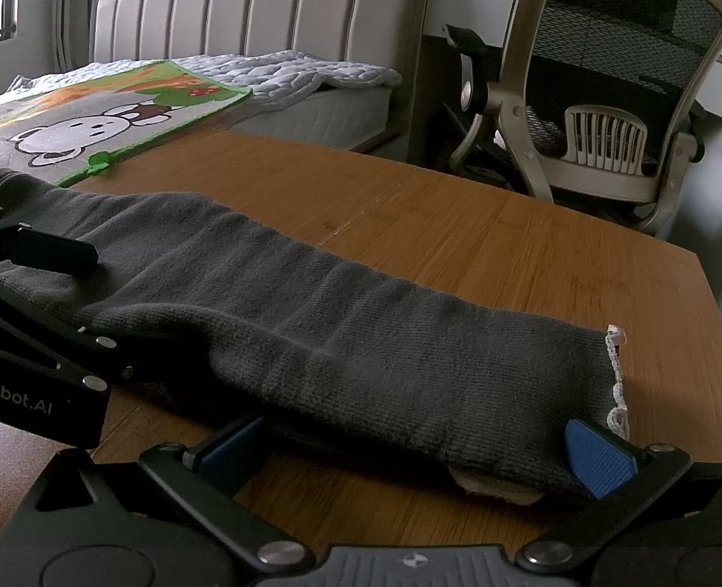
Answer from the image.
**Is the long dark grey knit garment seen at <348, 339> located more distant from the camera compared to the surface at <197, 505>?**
yes

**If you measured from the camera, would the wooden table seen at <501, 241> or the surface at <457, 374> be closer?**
surface at <457, 374>

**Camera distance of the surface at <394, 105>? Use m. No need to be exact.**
1.21

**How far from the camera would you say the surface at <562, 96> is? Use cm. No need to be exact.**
72

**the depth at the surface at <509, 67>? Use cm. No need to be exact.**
69

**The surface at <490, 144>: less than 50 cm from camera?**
no

